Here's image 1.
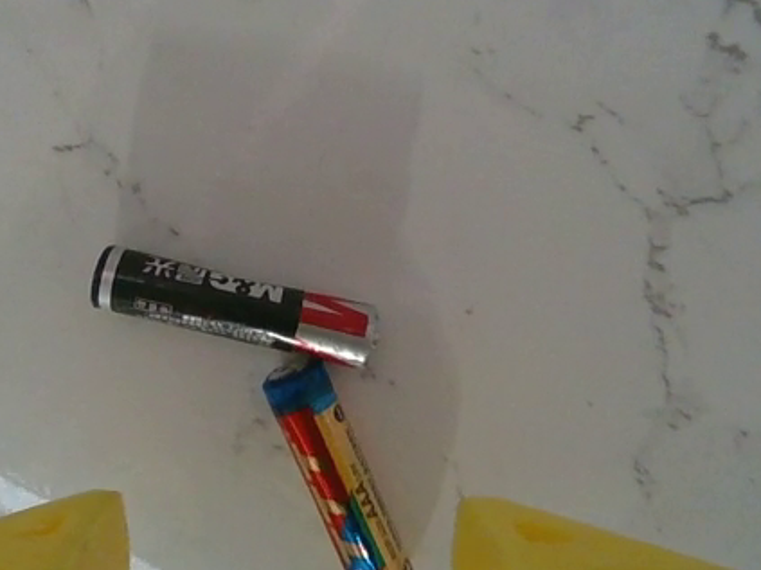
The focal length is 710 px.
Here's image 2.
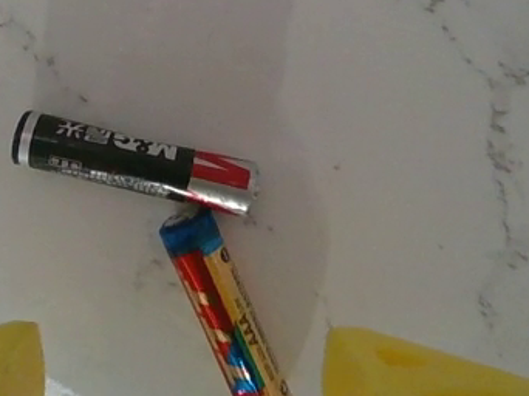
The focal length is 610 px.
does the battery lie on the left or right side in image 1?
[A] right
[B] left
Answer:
[B]
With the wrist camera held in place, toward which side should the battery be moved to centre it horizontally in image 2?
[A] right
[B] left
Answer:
[A]
